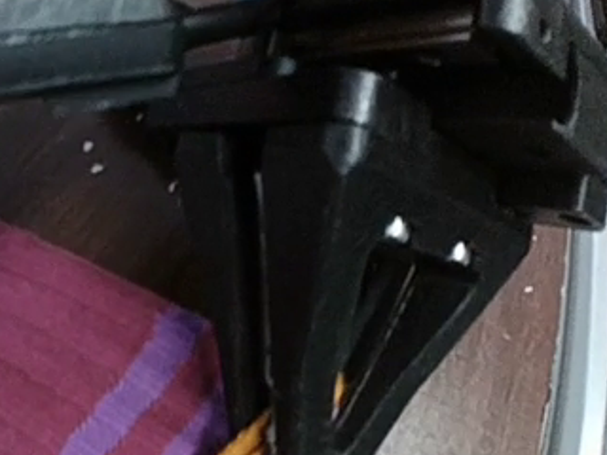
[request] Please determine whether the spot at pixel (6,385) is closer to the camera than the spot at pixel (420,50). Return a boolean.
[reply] false
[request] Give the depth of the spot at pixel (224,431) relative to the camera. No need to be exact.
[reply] 138 millimeters
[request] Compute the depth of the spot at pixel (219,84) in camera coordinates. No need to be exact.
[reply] 128 millimeters
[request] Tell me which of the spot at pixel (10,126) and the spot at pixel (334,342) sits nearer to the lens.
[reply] the spot at pixel (334,342)
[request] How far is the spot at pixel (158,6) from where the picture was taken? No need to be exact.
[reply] 78 millimeters
